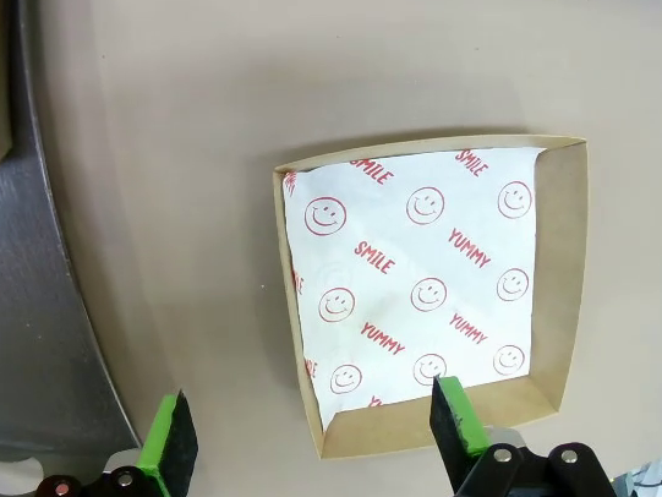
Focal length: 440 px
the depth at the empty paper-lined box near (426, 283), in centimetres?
20.8 cm.

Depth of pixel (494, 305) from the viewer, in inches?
8.5 in.

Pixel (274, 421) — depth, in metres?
0.233 m.

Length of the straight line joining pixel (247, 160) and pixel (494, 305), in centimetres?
14.0 cm.

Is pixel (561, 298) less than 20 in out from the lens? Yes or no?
Yes.

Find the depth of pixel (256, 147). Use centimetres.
18.8 cm.

